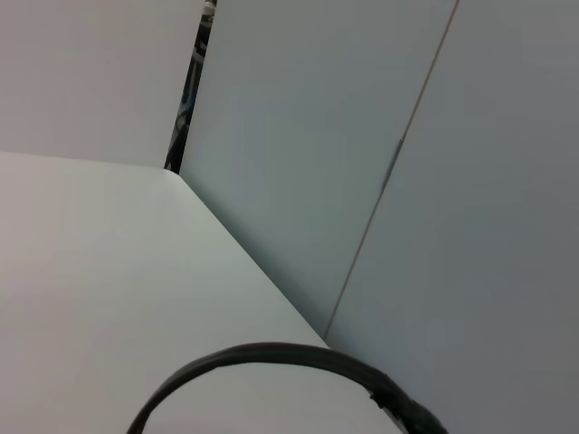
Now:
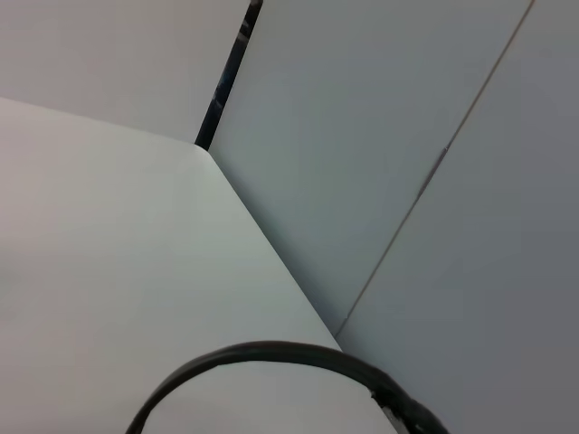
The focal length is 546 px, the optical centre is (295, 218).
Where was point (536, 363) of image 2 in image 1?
[511, 335]
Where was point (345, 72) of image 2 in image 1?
[299, 79]
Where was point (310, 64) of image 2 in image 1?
[265, 75]
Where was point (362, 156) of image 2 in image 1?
[325, 158]
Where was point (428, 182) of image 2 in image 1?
[390, 174]
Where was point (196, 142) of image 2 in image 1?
[165, 166]
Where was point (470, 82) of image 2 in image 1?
[416, 73]
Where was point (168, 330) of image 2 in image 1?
[152, 352]
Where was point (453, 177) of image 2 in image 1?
[412, 166]
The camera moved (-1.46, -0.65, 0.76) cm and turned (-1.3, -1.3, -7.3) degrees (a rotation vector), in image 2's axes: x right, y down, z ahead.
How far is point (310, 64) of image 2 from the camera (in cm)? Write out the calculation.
Same point in image 1: (265, 75)
Lens distortion: small
Without the rotation = (265, 75) rotated by (1.3, 1.3, 7.3) degrees = (297, 60)
Disparity in x = 297 - 310 = -13 px
Pixels from centre = 297 - 295 = 2 px
Depth = (focal length * move right - pixels from centre * move ahead) / disparity = (546 * (-1.46) - 2 * 0.76) / (-13) = (-797.16 - 1.52) / (-13) = -798.68 / (-13) = 61.4 cm
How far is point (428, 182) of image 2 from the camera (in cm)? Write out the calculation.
Same point in image 1: (390, 174)
Lens distortion: small
Without the rotation = (390, 174) rotated by (1.3, 1.3, 7.3) degrees = (409, 175)
Disparity in x = 409 - 428 = -19 px
Pixels from centre = 409 - 295 = 114 px
Depth = (focal length * move right - pixels from centre * move ahead) / disparity = (546 * (-1.46) - 114 * 0.76) / (-19) = (-797.16 - 86.64) / (-19) = -883.8 / (-19) = 46.5 cm
